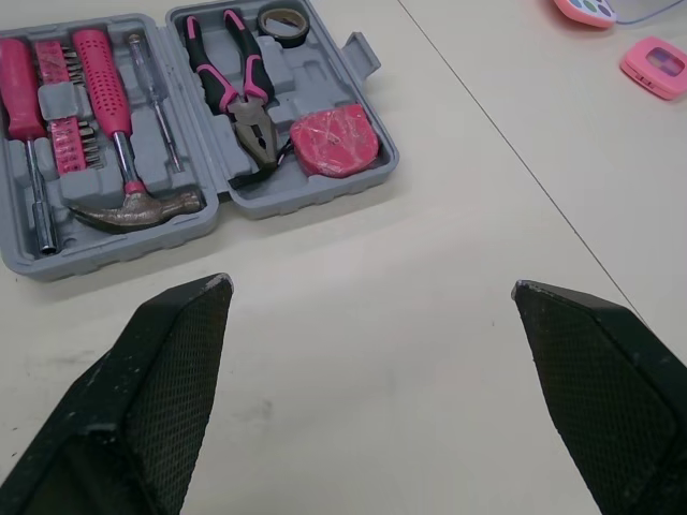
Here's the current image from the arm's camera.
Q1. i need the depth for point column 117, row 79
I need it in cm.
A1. about 29.8 cm

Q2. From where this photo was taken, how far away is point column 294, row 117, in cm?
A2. about 30.4 cm

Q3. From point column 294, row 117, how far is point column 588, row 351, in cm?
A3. about 27.1 cm

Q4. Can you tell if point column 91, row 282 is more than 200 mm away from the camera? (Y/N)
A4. Y

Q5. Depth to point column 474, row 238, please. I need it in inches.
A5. about 11.7 in

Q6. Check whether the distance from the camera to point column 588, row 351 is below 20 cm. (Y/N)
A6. Y

